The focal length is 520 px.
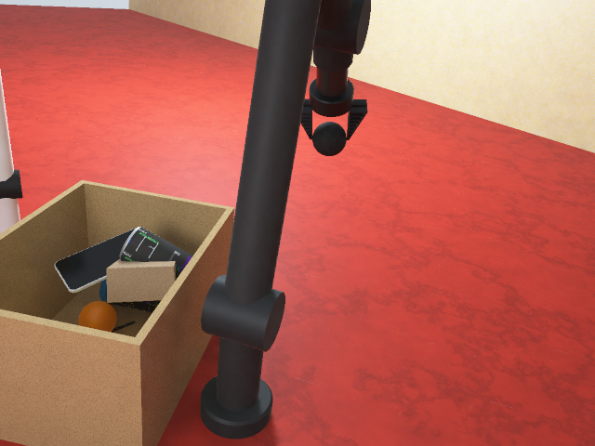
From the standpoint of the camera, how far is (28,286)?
0.860m

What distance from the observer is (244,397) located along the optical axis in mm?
760

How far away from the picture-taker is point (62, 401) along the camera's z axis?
667 mm

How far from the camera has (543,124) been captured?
2579 millimetres

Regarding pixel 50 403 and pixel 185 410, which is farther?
pixel 185 410

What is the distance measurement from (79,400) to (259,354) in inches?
9.44

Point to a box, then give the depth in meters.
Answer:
(139, 281), 0.788 meters

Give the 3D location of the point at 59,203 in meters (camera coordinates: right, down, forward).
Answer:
(-0.415, -0.033, 0.909)

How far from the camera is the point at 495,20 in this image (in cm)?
263.3

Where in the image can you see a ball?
[329, 138]

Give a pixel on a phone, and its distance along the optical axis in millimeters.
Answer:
[90,263], 903 millimeters

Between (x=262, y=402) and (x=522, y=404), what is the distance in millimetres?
457

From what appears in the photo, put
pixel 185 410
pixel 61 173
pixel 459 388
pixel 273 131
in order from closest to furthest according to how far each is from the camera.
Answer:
pixel 273 131
pixel 185 410
pixel 459 388
pixel 61 173

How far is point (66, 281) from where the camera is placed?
34.31 inches

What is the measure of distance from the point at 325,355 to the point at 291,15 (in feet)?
1.989

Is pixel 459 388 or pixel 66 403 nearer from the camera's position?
pixel 66 403

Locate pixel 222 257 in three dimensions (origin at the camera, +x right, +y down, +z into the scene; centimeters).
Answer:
(-13.5, 6.3, 93.7)

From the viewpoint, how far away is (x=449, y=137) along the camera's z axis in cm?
239.1

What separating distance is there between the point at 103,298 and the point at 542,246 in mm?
1169

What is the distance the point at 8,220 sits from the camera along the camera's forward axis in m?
1.037
